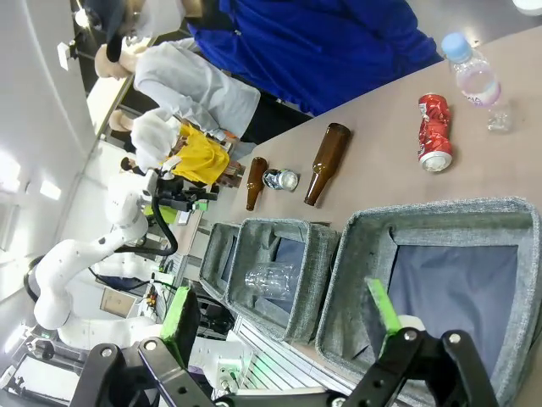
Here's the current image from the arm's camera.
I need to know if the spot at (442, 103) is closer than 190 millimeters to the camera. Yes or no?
no

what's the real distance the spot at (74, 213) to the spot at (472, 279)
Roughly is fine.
6153 millimeters

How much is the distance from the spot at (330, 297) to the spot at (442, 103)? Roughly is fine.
353 millimeters

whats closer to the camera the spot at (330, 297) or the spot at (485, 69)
the spot at (485, 69)

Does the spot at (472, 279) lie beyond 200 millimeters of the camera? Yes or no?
yes

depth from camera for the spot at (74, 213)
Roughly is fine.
5020 millimeters

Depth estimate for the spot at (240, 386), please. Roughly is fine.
926 millimeters

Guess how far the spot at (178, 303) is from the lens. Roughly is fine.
122 millimeters

